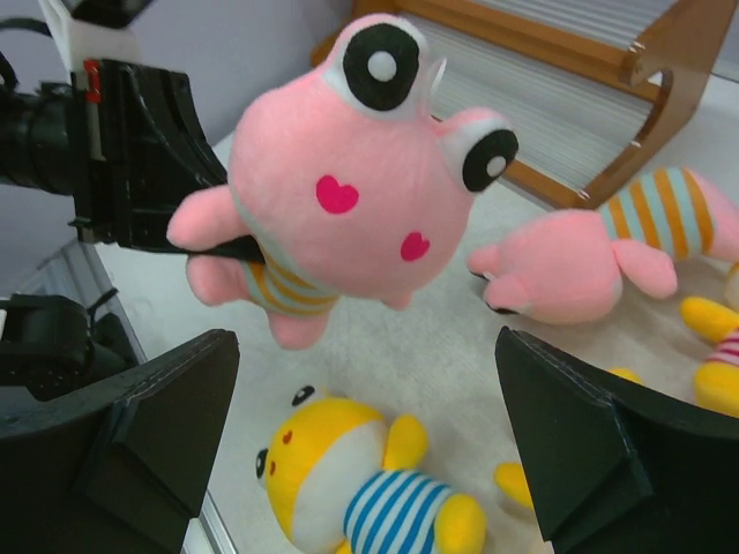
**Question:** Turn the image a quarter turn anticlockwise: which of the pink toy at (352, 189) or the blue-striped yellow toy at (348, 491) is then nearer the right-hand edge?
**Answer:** The blue-striped yellow toy

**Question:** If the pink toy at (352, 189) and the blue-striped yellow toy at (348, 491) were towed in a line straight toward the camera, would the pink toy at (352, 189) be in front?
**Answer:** Yes

